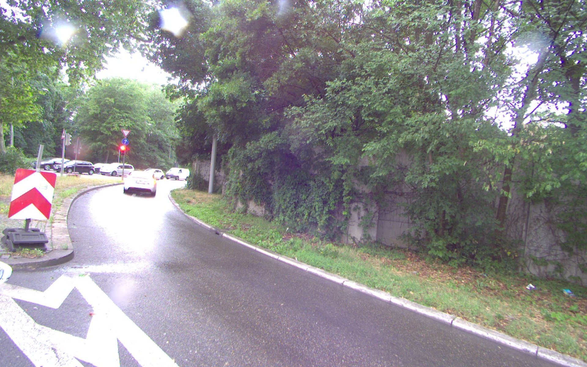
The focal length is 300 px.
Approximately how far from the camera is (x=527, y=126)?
14.0ft

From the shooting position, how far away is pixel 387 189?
8.45 m

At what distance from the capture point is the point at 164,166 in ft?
214

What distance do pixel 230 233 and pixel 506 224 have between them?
7.82m

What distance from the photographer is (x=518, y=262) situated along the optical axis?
7.37m

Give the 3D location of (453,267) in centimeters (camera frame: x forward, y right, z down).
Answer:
(725, 381, 174)

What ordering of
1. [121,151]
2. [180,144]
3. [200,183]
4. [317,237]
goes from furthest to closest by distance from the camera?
[121,151]
[180,144]
[200,183]
[317,237]

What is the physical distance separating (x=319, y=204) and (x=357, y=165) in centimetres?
167

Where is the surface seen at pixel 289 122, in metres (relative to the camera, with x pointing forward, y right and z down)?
(9.75, -0.18, -2.17)

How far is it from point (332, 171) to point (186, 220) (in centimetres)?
647

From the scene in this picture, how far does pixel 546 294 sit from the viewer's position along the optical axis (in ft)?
19.3

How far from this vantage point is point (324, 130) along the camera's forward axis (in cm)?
687

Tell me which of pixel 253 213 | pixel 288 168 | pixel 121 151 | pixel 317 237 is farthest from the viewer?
pixel 121 151

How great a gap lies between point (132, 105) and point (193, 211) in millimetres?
50337

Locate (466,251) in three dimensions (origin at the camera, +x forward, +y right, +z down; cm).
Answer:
(774, 440, 147)

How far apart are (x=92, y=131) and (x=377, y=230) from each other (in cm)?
6191

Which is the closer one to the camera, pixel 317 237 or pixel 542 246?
pixel 542 246

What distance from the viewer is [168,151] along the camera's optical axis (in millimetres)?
73527

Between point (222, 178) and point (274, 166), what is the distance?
51.0ft

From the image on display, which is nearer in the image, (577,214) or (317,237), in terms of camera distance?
(577,214)

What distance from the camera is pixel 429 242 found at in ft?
27.6

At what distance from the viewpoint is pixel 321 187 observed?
9.20m
